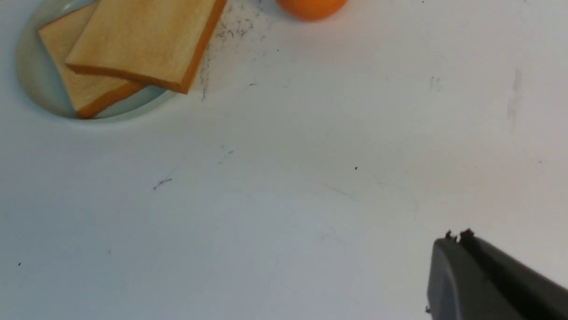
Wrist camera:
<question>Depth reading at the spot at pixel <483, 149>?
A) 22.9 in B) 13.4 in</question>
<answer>B)</answer>
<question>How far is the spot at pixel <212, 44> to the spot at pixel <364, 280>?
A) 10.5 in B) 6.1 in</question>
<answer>A)</answer>
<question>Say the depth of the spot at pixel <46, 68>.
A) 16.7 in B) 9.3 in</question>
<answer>A)</answer>
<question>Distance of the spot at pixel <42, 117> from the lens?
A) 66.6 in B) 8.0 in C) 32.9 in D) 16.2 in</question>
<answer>D)</answer>
